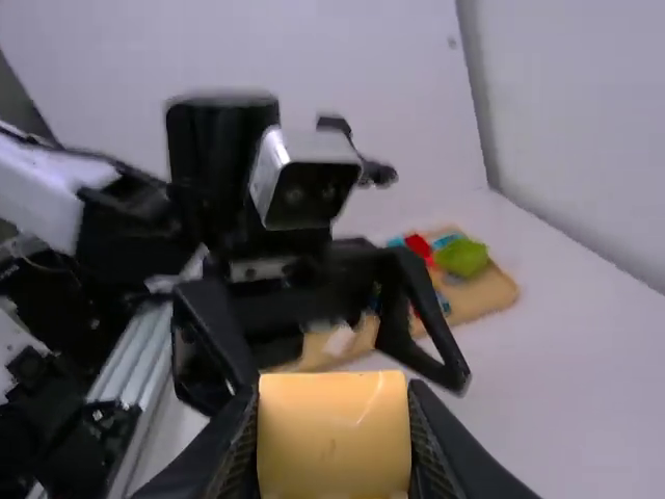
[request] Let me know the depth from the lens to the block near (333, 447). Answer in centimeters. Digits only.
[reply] 8.1
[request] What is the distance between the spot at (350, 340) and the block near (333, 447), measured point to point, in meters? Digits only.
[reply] 0.507
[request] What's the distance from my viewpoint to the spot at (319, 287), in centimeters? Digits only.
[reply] 22.3
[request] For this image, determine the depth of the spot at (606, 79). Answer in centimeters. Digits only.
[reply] 50.1
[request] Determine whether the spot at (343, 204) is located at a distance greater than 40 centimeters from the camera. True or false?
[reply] False.
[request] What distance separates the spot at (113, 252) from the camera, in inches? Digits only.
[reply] 10.6
